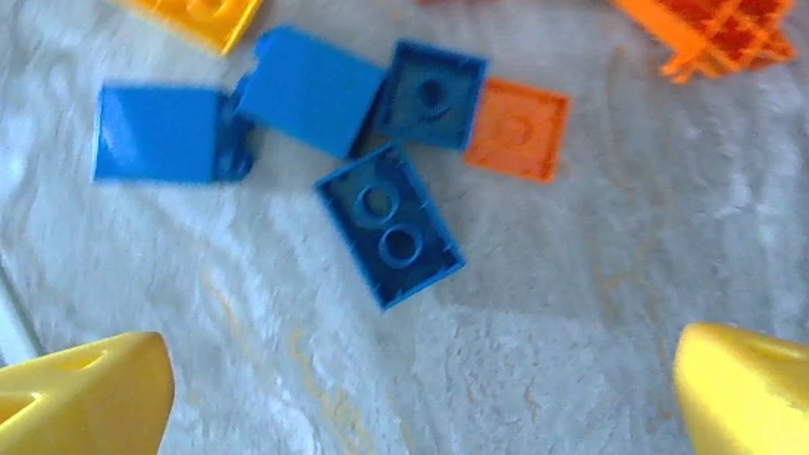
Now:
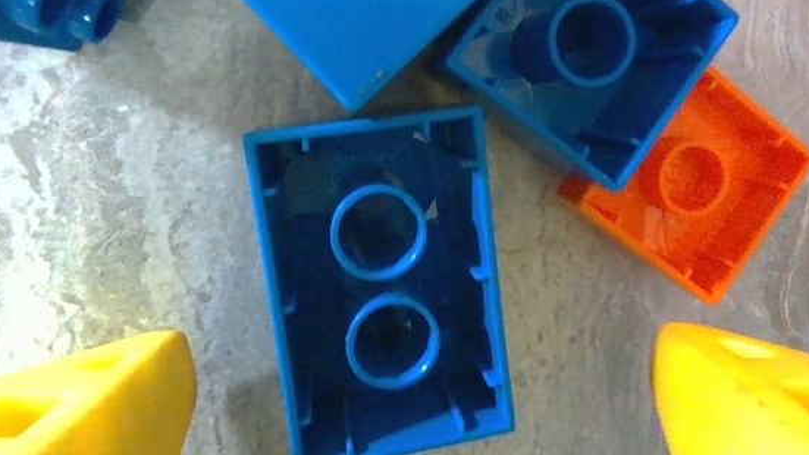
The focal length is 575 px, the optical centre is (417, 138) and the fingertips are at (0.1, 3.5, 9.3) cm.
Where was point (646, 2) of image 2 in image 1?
[458, 65]
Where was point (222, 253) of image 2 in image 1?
[326, 244]
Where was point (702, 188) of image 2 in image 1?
[524, 132]
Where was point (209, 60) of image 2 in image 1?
[292, 166]
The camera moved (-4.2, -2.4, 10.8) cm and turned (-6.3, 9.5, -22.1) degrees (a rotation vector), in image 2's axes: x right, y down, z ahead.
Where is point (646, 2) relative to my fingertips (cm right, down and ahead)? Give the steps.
Same point in image 1: (458, 65)
Lens distortion: small
With the camera's turn undone = (458, 65) rotated by (6.3, -9.5, 22.1) degrees = (402, 4)
Parallax in x = 402 - 646 = -244 px
Pixels from centre = 402 - 417 = -15 px
Depth = (focal length * move right - pixels from centre * move ahead) / parallax = (575 * (-4.2) - (-15) * 10.8) / (-244) = (-2415 - (-162)) / (-244) = -2253 / (-244) = 9.2 cm
Right of the camera = (x - centre x) * depth / focal length = (646 - 417) * 9.2 / 575 = 3.7 cm
Down from the camera = (y - centre y) * depth / focal length = (2 - 138) * 9.2 / 575 = -2.2 cm
From the fingertips = (right, down, depth) - fingertips = (3.7, -2.2, 9.2) - (0.1, 3.5, 9.3) = (3.6, -5.7, -0.1) cm
Between the fingers? no
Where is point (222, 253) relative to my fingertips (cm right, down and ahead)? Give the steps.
Same point in image 1: (326, 244)
Lens distortion: small
With the camera's turn undone = (326, 244) rotated by (6.3, -9.5, 22.1) degrees = (206, 123)
Parallax in y = 123 - 253 = -130 px
Pixels from centre = 123 - 138 = -15 px
Depth = (focal length * move down - pixels from centre * move ahead) / parallax = (575 * (-2.4) - (-15) * 10.8) / (-130) = (-1380 - (-162)) / (-130) = -1218 / (-130) = 9.4 cm
Right of the camera = (x - centre x) * depth / focal length = (222 - 417) * 9.4 / 575 = -3.2 cm
Down from the camera = (y - centre y) * depth / focal length = (253 - 138) * 9.4 / 575 = 1.9 cm
From the fingertips = (right, down, depth) - fingertips = (-3.2, 1.9, 9.4) - (0.1, 3.5, 9.3) = (-3.3, -1.6, 0.1) cm
Between the fingers? maybe
